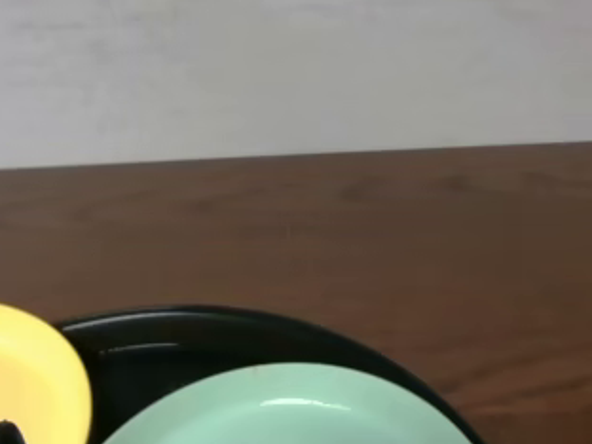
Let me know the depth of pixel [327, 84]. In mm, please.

583 millimeters.

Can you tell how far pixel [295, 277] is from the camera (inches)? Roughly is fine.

17 inches.

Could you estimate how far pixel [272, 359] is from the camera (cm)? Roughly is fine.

35 centimeters.

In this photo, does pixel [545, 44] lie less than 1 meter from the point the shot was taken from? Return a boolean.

True

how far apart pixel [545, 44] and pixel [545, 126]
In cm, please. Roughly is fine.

8 centimeters.

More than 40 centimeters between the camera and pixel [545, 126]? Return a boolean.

True

